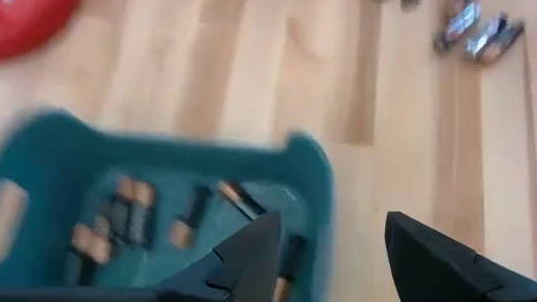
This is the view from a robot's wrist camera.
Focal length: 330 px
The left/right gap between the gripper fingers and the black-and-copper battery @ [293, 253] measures 20mm to the left.
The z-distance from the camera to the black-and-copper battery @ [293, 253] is 235mm.
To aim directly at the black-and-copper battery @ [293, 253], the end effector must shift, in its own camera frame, down.
